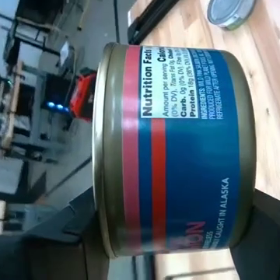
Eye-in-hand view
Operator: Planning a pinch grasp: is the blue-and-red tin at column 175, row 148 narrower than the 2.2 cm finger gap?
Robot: Nope.
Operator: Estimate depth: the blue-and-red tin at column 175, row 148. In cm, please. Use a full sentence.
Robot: From the viewpoint of this photo, the blue-and-red tin at column 175, row 148 is 6.7 cm away.
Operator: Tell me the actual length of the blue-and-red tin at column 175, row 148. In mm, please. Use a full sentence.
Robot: End to end, the blue-and-red tin at column 175, row 148 spans about 67 mm.
